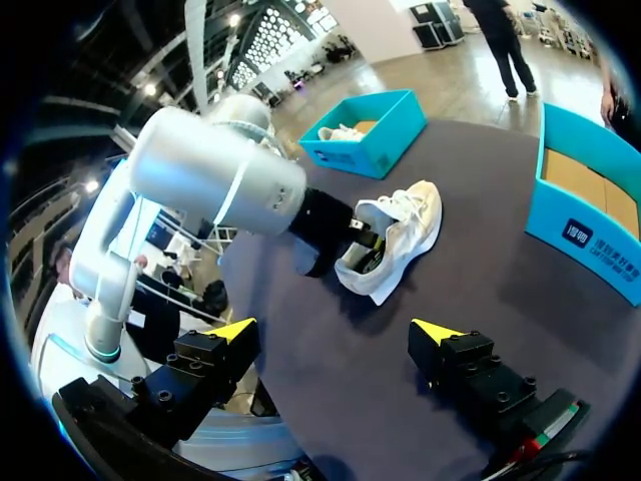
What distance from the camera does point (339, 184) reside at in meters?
0.680

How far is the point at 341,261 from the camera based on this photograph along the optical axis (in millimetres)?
380

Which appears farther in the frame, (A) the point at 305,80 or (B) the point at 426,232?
(A) the point at 305,80

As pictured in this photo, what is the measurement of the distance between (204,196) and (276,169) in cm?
7.6

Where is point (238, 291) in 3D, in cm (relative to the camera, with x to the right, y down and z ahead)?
(-36.0, 16.8, 72.4)

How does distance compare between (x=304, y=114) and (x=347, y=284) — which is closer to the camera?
(x=347, y=284)

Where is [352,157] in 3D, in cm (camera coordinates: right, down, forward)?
(5.1, -26.0, 57.8)

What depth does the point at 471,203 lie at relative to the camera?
383 millimetres

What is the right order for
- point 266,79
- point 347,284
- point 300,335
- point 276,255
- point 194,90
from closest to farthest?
point 347,284
point 300,335
point 276,255
point 194,90
point 266,79

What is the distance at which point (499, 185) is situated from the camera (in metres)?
0.354

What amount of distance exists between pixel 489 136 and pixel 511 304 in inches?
18.30

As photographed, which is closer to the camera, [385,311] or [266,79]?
[385,311]

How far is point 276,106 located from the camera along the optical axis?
6111 mm

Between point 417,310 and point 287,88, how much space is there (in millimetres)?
7991

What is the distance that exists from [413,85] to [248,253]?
133.07 inches

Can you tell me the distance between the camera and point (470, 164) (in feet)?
1.391

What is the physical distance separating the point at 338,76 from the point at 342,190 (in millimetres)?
6262

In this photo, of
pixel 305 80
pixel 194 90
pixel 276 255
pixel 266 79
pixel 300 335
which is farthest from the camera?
pixel 305 80

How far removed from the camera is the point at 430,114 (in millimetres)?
1862

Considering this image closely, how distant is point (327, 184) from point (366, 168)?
18.5 cm

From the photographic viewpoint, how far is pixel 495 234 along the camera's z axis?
12.72 inches

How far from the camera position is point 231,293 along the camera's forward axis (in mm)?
752

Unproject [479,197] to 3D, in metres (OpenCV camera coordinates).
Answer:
(0.318, -0.107, 0.376)
